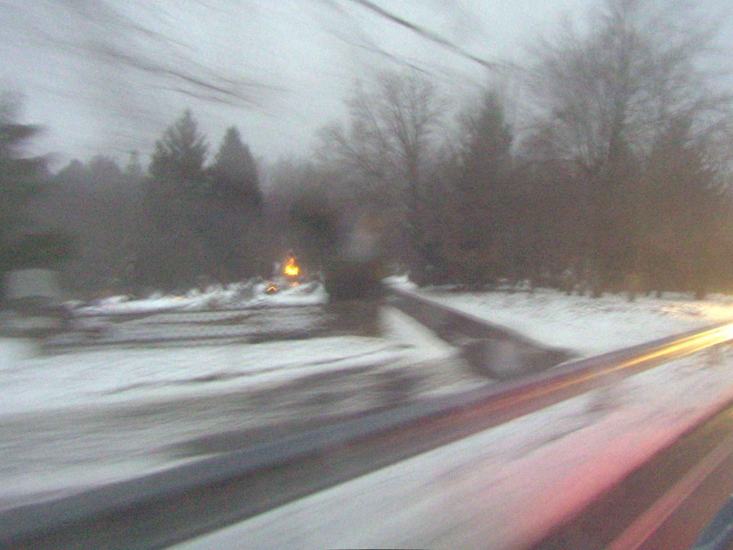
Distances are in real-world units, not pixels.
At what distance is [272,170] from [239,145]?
386 mm

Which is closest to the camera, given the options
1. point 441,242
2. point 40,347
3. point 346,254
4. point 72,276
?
point 40,347

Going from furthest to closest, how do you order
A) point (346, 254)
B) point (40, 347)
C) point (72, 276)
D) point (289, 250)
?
point (289, 250)
point (72, 276)
point (346, 254)
point (40, 347)

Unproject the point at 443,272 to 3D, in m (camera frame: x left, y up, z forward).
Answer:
(-7.12, 0.29, 41.63)

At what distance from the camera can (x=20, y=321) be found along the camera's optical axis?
10455 millimetres

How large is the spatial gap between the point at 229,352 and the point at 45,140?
277 inches

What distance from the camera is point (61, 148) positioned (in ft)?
15.3

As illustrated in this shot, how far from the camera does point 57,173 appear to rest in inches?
186

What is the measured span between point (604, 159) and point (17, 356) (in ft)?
77.5

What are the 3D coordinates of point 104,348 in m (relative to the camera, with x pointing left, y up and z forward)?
(6.23, -1.68, 11.04)

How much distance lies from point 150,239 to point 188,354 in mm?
45868

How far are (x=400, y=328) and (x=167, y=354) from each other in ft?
21.4

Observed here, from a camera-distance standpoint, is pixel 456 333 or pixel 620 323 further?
pixel 620 323

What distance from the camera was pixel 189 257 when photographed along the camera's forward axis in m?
60.6

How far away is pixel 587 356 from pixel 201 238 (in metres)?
63.9

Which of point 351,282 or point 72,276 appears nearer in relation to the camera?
point 351,282

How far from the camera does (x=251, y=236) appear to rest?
71606 mm

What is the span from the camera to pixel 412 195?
121 feet

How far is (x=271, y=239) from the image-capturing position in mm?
78804

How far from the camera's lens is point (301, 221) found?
73113mm

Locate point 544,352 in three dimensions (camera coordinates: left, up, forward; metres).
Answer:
(-4.45, -1.86, 11.24)

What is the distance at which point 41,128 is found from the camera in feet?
16.1

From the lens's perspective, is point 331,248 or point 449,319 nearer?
point 449,319
